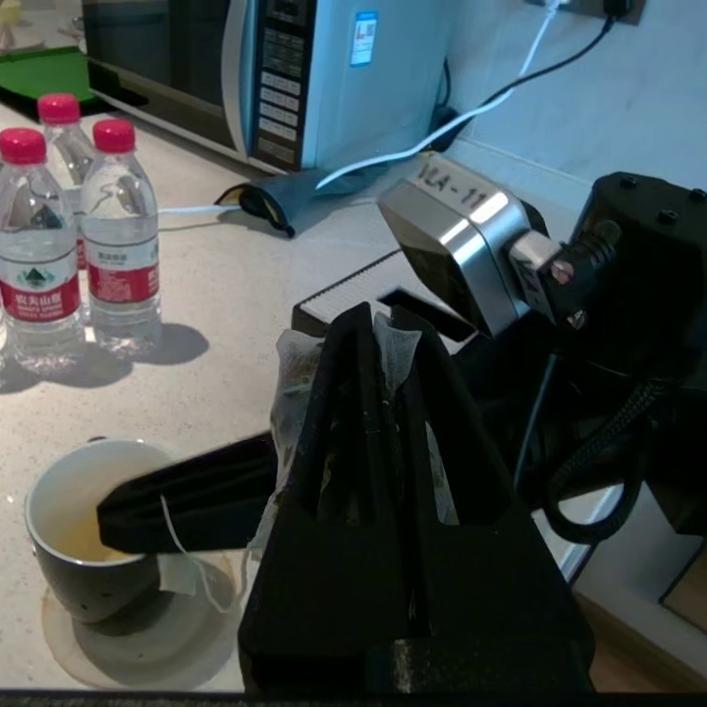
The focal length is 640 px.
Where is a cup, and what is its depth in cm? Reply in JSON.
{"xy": [100, 577], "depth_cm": 33.0}
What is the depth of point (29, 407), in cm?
53.7
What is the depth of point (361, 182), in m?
0.94
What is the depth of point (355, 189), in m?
0.93
